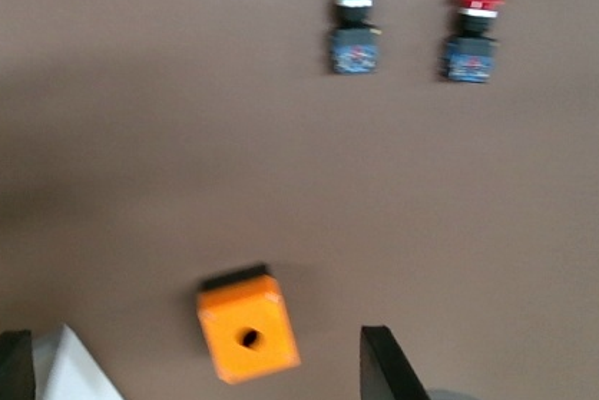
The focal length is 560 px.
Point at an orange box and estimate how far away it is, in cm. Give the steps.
Pixel: (245, 323)
Opposite edges: (230, 272), (260, 374)
Span in the image = √((260 − 230)² + (374 − 272)²) = 106 px
Actual span ≈ 9.8 cm
Distance from the camera = focal length × actual span / span in the image = 560 × 9.8 / 106 = 51.8 cm
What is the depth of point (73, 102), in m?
0.508
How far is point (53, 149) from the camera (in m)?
0.516
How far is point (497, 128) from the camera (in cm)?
54.7
